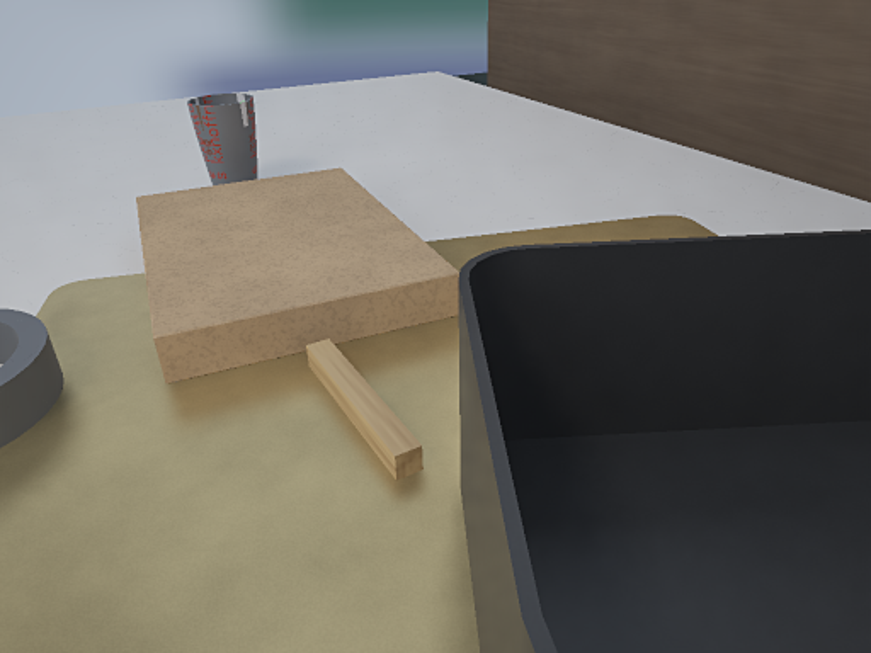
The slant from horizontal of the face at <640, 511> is 0°.
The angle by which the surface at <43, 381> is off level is 90°.
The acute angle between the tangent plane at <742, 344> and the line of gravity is 0°.
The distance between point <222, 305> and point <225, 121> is 8.8 inches.
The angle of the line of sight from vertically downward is 60°.
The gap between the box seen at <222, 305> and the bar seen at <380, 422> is 0.5 inches.
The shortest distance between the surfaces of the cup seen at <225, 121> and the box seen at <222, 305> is 1.2 inches.
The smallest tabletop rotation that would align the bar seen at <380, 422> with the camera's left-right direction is 60°.
